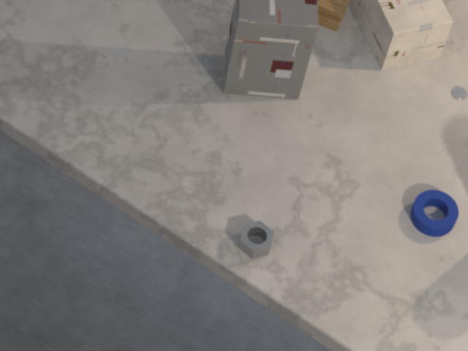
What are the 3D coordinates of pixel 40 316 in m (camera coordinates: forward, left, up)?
(2.626, 0.330, -0.240)

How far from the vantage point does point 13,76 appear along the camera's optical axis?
199.2 centimetres

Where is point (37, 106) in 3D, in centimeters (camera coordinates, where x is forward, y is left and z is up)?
(197.1, 25.2, 8.9)

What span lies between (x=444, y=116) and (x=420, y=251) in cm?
21.5

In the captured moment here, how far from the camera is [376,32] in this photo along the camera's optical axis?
6.748 feet

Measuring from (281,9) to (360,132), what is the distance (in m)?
0.212

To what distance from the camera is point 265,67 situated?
196.9 centimetres

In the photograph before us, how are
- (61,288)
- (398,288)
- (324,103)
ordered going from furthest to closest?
(61,288) → (324,103) → (398,288)

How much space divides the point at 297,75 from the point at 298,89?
31mm

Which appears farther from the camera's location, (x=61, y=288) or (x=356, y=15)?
(x=61, y=288)

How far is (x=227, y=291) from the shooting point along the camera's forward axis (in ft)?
8.850

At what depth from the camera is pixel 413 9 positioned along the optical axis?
2031 millimetres

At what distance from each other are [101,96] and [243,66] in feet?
0.623

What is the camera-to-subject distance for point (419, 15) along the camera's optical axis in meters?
2.026

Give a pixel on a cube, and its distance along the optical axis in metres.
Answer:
(331, 13), 2.072 metres

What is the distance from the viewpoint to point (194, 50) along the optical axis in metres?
2.051

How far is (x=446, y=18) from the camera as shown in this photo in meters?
2.029

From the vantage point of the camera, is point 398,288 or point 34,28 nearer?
point 398,288
